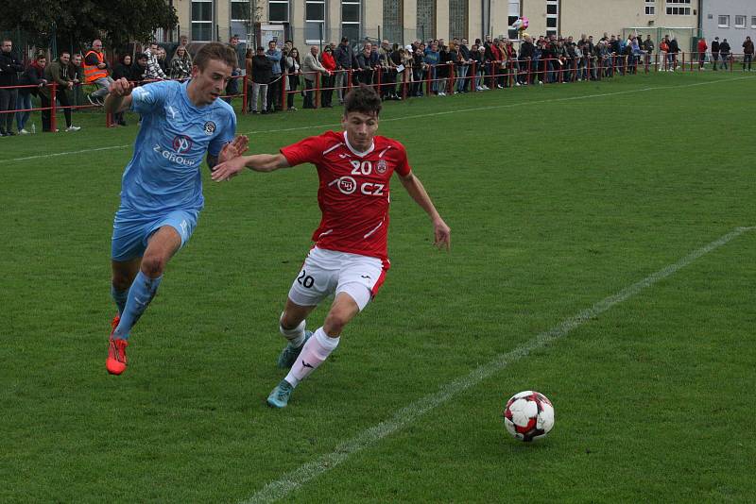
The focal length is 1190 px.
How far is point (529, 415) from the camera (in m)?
5.96
